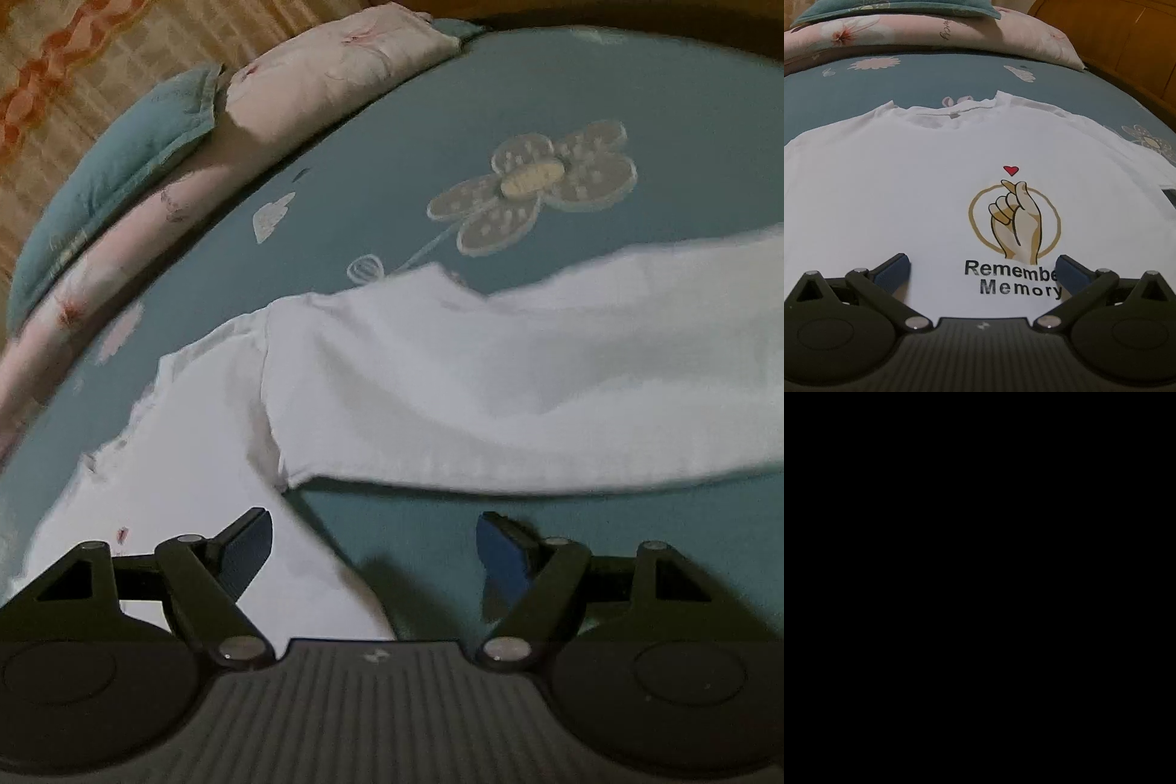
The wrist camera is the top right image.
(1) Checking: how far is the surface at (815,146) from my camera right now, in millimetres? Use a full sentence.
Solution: The surface at (815,146) appears at a camera distance of 204 mm.
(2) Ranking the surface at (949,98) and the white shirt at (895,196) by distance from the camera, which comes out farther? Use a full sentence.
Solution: Between the surface at (949,98) and the white shirt at (895,196), the more distant from the lens is the surface at (949,98).
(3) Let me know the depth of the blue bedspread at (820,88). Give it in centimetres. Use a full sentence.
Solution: The camera sees the blue bedspread at (820,88) at a depth of 35.2 cm.
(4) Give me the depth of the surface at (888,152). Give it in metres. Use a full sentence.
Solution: Along the camera's viewing axis, the surface at (888,152) is 0.214 m out.
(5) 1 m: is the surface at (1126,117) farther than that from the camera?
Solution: No
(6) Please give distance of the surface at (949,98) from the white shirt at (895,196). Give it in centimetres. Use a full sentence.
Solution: The white shirt at (895,196) lies at a distance from the surface at (949,98) of about 22.2 cm.
